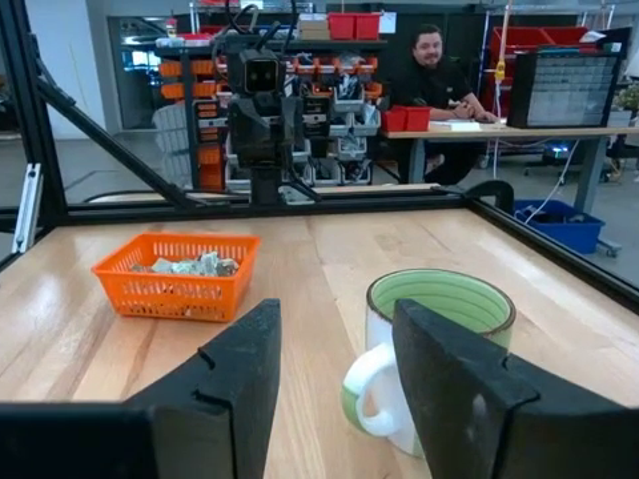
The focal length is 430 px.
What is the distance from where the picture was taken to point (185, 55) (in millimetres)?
2228

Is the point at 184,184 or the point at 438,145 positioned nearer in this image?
the point at 184,184

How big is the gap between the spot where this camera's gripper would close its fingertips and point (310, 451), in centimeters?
21.6

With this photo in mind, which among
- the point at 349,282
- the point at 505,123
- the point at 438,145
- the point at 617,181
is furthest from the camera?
the point at 617,181

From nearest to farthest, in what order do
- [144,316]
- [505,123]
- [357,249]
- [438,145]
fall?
[144,316] → [357,249] → [505,123] → [438,145]

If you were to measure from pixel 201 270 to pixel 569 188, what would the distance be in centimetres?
326.3

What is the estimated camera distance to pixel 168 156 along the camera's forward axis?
2556 mm

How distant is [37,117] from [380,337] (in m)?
0.666

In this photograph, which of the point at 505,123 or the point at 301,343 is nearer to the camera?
the point at 301,343

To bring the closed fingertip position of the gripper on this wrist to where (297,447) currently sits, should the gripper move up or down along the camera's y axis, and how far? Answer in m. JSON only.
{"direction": "down", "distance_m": 0.122}

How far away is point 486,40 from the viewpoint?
387.8 centimetres

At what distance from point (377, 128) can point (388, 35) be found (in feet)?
1.651

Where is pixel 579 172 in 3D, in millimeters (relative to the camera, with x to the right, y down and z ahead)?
(1703, -440, 2911)

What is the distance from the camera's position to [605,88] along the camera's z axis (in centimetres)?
241.5

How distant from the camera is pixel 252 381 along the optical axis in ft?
0.226

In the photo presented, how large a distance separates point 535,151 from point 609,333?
4660mm

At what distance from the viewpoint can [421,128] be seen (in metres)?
2.326

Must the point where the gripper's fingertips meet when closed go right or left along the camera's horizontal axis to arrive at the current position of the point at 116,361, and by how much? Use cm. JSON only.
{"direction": "left", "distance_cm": 18.5}

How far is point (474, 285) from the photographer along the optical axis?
0.293 metres

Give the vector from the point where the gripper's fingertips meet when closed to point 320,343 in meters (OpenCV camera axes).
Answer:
(-0.004, 0.079, 0.294)

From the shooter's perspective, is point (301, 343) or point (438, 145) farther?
point (438, 145)

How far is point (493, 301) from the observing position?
0.905 feet

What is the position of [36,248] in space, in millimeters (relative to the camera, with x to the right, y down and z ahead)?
(-423, 13, 613)

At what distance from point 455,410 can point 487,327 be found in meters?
0.215

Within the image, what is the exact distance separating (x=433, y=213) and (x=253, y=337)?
726 millimetres

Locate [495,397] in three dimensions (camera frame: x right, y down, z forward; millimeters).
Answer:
(25, 23, 63)

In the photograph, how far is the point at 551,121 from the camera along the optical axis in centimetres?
245.3
